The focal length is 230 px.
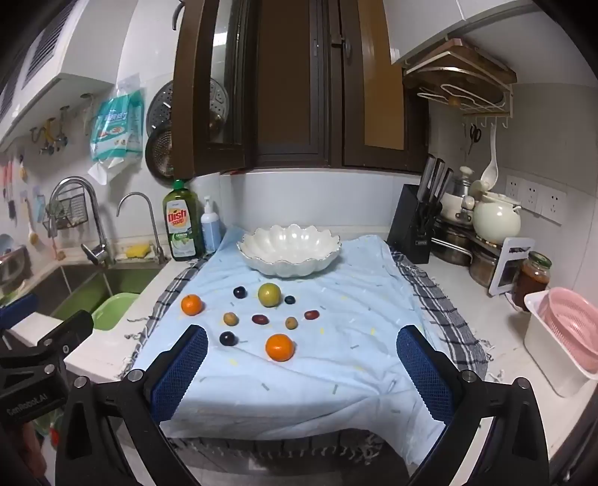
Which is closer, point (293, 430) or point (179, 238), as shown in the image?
point (293, 430)

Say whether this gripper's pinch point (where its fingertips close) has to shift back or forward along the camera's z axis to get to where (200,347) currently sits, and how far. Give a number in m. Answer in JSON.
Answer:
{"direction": "back", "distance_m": 0.030}

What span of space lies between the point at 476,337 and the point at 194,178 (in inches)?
34.70

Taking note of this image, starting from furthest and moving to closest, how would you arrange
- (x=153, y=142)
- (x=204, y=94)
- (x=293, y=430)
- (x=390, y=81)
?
(x=390, y=81), (x=153, y=142), (x=204, y=94), (x=293, y=430)

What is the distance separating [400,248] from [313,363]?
50.5 centimetres

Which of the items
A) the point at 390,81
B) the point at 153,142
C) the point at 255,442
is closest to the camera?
the point at 255,442

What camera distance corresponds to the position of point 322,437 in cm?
27.8

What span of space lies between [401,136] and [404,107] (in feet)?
0.397

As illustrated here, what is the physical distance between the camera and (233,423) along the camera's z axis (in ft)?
0.894

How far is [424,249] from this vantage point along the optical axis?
634 mm

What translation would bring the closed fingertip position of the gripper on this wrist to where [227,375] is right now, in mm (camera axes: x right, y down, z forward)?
(-111, 137, 168)

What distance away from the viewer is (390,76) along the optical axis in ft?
2.033

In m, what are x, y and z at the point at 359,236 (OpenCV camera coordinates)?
(0.197, -0.074, 0.783)

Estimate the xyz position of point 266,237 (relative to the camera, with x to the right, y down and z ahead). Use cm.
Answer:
(-11.3, -6.4, 72.1)

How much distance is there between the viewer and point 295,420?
0.267 meters

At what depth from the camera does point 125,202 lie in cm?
66.7

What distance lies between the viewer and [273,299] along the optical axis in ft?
1.483

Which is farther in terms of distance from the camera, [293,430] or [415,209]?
[415,209]

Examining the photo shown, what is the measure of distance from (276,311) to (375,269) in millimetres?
307

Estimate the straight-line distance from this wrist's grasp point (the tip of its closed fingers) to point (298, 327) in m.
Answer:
0.293

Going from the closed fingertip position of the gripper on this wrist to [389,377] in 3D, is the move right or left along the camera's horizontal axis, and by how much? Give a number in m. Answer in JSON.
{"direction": "right", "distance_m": 0.124}

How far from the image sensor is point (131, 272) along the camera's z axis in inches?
25.87

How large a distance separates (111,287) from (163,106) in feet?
2.301

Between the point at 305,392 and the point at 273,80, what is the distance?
3.093ft

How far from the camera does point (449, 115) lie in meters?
0.591

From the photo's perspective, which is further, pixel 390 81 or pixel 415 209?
pixel 390 81

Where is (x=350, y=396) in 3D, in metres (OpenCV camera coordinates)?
(0.065, 0.189, 0.270)
